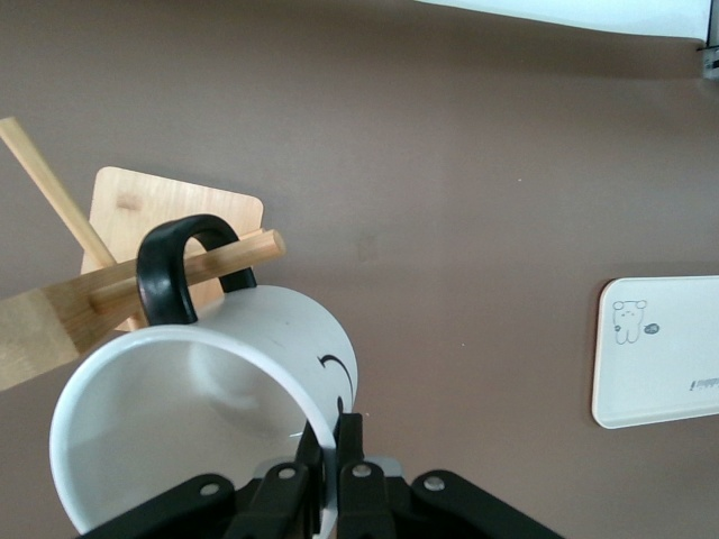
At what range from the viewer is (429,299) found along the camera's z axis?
0.535 m

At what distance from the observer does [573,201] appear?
576 millimetres

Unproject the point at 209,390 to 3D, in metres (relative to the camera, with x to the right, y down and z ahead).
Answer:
(-0.082, 0.062, 0.230)

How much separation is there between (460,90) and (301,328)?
0.447m

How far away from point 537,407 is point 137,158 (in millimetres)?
576

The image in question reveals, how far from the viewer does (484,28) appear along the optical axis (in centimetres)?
51.7

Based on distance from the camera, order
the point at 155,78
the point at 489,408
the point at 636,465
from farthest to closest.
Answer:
1. the point at 636,465
2. the point at 489,408
3. the point at 155,78

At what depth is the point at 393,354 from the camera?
20.87 inches

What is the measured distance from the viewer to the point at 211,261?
0.157m

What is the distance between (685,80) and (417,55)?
0.403m

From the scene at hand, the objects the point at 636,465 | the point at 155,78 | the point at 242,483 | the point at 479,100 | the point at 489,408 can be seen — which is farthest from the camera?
the point at 636,465

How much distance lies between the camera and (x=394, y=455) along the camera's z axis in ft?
1.788

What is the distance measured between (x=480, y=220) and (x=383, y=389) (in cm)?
24.0

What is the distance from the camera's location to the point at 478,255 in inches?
21.51

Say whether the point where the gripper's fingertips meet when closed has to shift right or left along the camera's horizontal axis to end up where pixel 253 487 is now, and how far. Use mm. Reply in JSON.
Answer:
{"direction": "left", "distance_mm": 20}

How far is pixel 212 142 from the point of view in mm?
450

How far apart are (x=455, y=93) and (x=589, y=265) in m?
0.296

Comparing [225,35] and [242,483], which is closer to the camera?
[242,483]

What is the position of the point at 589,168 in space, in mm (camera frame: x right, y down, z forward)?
(302, -141, 577)

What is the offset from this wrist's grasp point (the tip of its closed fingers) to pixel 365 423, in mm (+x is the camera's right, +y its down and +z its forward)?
(13, 120, 366)

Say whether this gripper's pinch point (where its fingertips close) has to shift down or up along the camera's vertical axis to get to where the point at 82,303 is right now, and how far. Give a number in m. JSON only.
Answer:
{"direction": "up", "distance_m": 0.052}

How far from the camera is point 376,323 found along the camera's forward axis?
0.520 metres

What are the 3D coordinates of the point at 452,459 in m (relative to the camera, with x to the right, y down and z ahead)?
(0.116, 0.243, 0.568)

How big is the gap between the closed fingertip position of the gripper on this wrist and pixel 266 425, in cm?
8.9

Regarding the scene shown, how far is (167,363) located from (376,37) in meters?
0.427

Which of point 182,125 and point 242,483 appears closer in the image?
point 242,483
